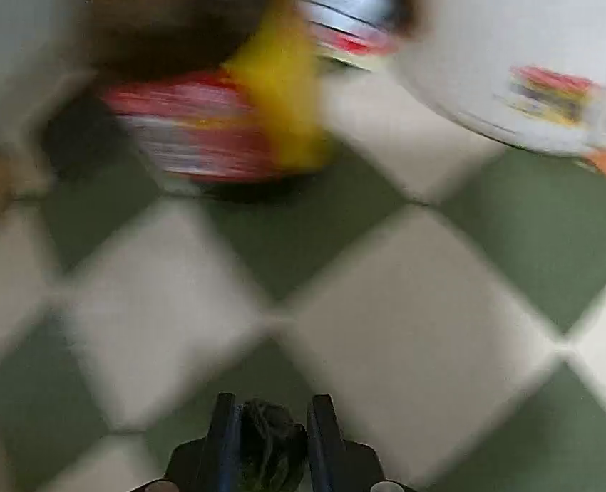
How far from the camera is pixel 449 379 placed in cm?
15.4

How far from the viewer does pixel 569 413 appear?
0.137 metres

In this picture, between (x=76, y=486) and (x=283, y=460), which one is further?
(x=76, y=486)

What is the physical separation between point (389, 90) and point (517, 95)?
2.91 inches

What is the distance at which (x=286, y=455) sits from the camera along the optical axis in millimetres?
106

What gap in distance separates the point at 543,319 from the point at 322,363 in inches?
3.57

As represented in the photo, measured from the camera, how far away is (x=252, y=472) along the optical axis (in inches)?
4.02

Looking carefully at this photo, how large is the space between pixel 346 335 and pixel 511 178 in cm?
10.8

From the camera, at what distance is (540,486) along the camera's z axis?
12.7cm

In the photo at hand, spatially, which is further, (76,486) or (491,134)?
(491,134)

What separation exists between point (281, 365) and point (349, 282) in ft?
0.139

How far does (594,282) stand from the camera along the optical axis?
0.159 metres

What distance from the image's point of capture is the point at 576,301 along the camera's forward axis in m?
0.157

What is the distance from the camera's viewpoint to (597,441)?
0.129 meters

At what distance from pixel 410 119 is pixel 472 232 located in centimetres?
7.1

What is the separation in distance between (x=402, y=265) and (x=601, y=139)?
0.363ft

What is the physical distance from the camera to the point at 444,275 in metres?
0.173

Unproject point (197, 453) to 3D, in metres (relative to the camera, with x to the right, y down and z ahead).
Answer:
(-0.023, 0.045, 0.088)

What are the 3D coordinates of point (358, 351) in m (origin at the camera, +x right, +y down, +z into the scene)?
(0.021, 0.039, 0.164)

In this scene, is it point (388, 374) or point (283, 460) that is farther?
point (388, 374)

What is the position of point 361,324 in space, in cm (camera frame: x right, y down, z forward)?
(2.3, 3.0, 16.8)

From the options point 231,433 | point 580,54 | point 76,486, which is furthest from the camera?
point 76,486

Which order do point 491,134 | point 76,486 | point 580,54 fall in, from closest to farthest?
point 580,54
point 76,486
point 491,134
